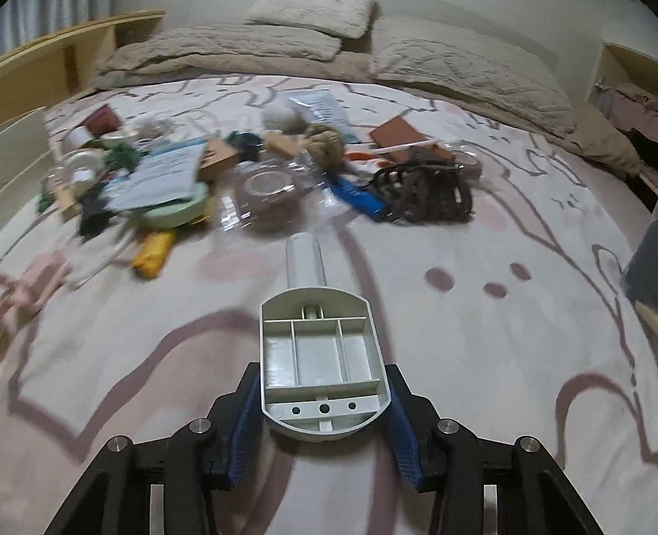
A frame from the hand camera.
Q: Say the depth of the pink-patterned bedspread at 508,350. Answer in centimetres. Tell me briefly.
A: Approximately 13.7cm.
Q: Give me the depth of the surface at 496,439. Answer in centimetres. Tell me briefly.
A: Roughly 10.0cm.
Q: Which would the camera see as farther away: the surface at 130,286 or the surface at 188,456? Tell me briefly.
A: The surface at 130,286 is farther.
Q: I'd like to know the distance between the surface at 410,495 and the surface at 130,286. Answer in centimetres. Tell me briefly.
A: Best guess: 18.0cm.
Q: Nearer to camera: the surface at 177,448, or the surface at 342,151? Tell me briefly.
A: Going with the surface at 177,448.
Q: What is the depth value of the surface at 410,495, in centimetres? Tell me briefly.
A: Roughly 8.3cm from the viewpoint.
